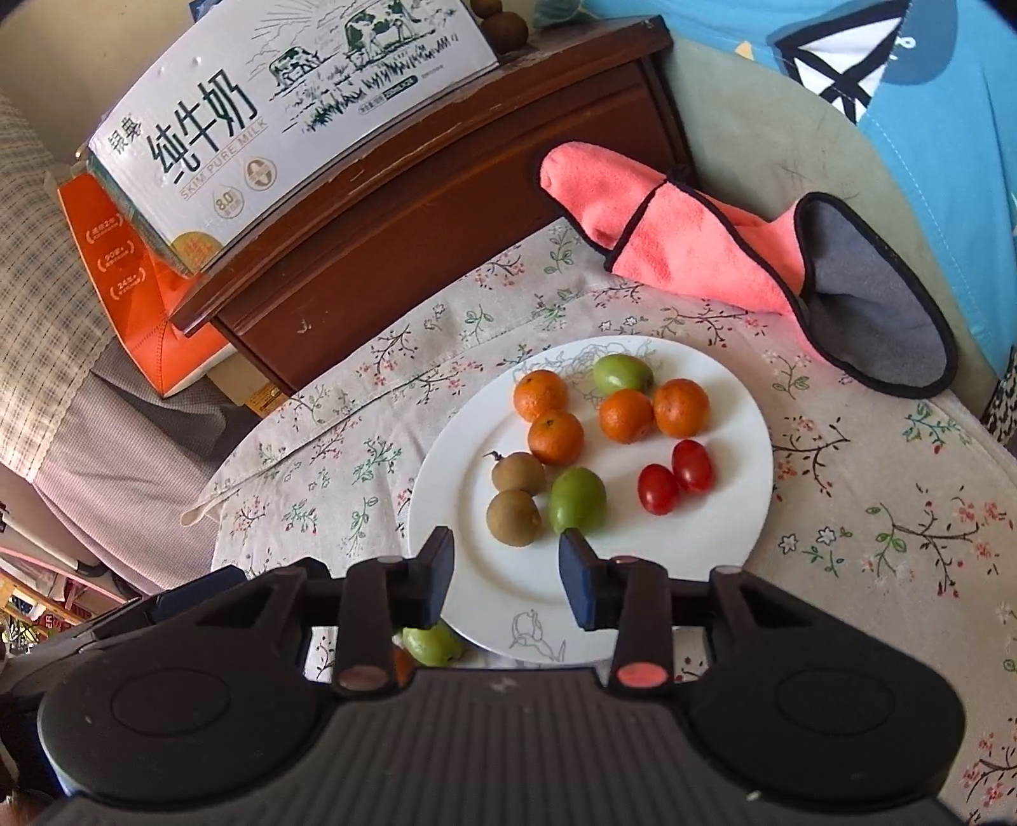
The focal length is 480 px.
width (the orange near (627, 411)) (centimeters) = 3.0
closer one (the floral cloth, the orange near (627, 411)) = floral cloth
